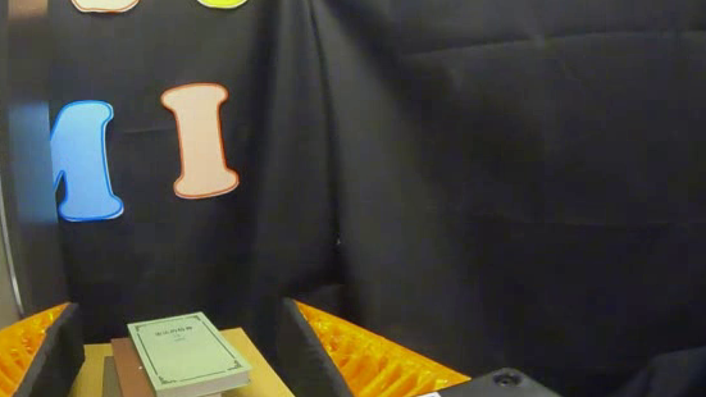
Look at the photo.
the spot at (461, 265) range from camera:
85.1 cm
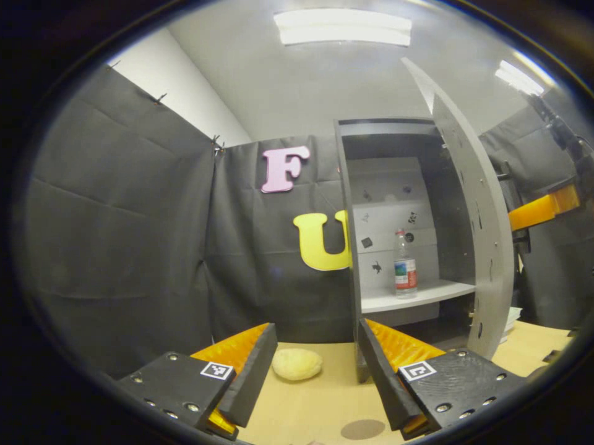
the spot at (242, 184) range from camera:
111.0 cm
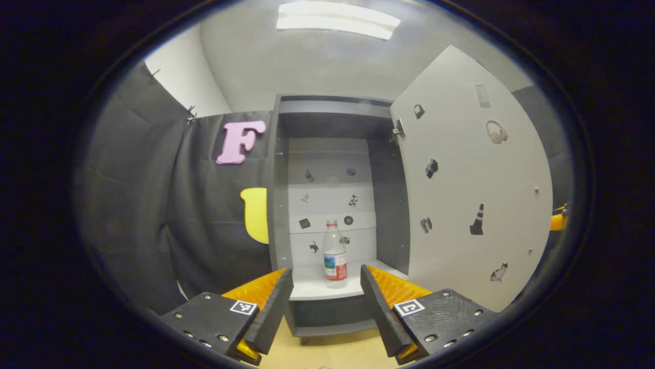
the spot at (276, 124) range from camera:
38.7 cm
